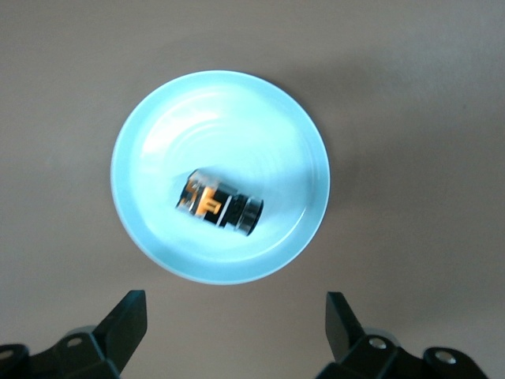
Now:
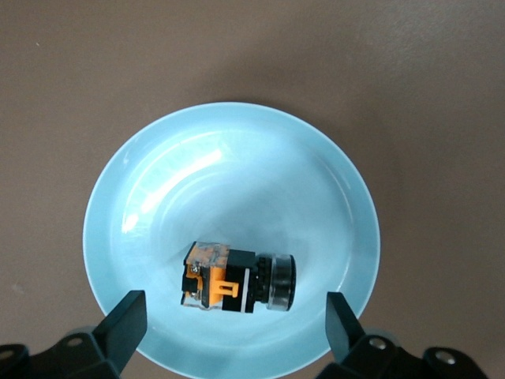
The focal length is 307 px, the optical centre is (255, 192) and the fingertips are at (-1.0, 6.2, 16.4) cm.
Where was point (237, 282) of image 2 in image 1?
[220, 203]
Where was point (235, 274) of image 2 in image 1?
[221, 197]
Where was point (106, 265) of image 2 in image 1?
[127, 167]
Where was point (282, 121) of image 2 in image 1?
[285, 101]
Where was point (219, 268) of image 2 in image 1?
[211, 190]
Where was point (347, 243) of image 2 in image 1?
[304, 205]
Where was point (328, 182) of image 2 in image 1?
[304, 158]
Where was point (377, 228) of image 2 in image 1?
[327, 200]
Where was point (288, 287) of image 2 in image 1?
[253, 220]
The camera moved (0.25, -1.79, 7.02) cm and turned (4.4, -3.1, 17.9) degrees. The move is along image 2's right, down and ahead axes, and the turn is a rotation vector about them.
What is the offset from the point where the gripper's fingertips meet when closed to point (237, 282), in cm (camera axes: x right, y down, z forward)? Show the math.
Match in image 1: (220, 203)
Lens distortion: small
Without the rotation = (220, 203) rotated by (-4.4, 3.1, -17.9) degrees = (245, 234)
Shift in y = 234 − 282 = -48 px
Pixels from centre = 234 − 192 = 42 px
Depth = (focal length × move down − pixels from centre × move ahead) ÷ shift = (307 × (-1.79) − 42 × 7.02) ÷ (-48) = (-549.53 − 294.84) ÷ (-48) = -844.37 ÷ (-48) = 17.6 cm
Right of the camera = (x − centre x) × depth ÷ focal length = (237 − 255) × 17.6 ÷ 307 = -1.0 cm
Down from the camera = (y − centre y) × depth ÷ focal length = (282 − 192) × 17.6 ÷ 307 = 5.2 cm
From the fingertips = (right, down, depth) − fingertips = (-1.0, 5.2, 17.6) − (-1.0, 6.2, 16.4) = (0.0, -1.0, 1.2) cm
If I closed now, would that point be between the fingertips? maybe
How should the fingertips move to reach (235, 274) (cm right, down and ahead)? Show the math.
Match in image 1: (221, 197)
Lens distortion: small
Without the rotation = (221, 197) rotated by (-4.4, 3.1, -17.9) degrees = (244, 228)
Shift in y = 228 − 274 = -46 px
Pixels from centre = 228 − 192 = 36 px
Depth = (focal length × move down − pixels from centre × move ahead) ÷ shift = (307 × (-1.79) − 36 × 7.02) ÷ (-46) = (-549.53 − 252.72) ÷ (-46) = -802.25 ÷ (-46) = 17.4 cm
Right of the camera = (x − centre x) × depth ÷ focal length = (235 − 255) × 17.4 ÷ 307 = -1.1 cm
Down from the camera = (y − centre y) × depth ÷ focal length = (274 − 192) × 17.4 ÷ 307 = 4.6 cm
From the fingertips = (right, down, depth) − fingertips = (-1.1, 4.6, 17.4) − (-1.0, 6.2, 16.4) = (-0.1, -1.6, 1.0) cm
If I closed now, would that point be between the fingertips? maybe
